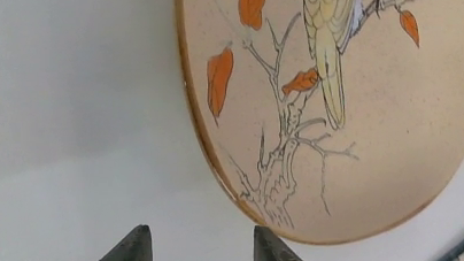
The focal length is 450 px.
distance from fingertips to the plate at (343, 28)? 128 millimetres
